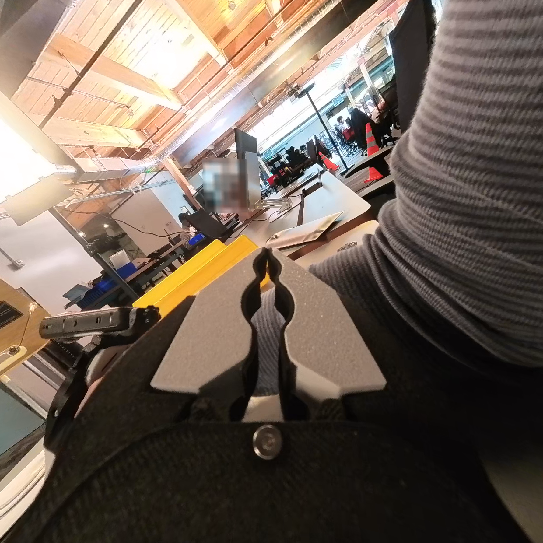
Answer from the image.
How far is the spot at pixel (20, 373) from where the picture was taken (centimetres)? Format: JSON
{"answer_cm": 308}
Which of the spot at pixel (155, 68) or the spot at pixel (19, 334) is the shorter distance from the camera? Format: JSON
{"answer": "spot at pixel (19, 334)"}
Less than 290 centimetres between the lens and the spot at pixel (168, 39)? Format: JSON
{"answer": false}
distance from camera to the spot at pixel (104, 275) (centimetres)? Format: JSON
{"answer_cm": 220}
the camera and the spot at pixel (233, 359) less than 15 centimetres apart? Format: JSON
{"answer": true}
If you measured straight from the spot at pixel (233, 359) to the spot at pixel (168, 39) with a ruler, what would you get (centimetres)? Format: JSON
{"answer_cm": 560}
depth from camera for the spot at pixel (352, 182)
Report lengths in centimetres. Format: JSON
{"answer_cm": 381}
